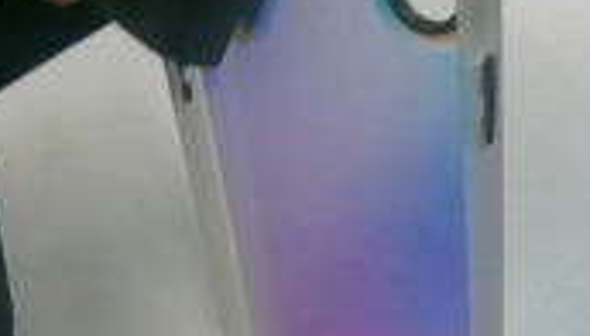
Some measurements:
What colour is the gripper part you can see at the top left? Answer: It is black.
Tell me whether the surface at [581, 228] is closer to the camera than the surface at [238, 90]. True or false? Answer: false
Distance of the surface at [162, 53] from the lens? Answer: 14.6 cm
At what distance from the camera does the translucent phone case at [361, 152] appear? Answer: 14.6 cm
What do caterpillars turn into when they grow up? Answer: They turn into butterflies or moths.
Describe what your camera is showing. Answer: A blurry close-up shows a phone case with a blue, purple and pink sheen and pale edges against a light grey surface, with part of a black gripper at the top left.
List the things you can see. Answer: A phone case with a shiny gradient, a dark gripper part, a pale surface
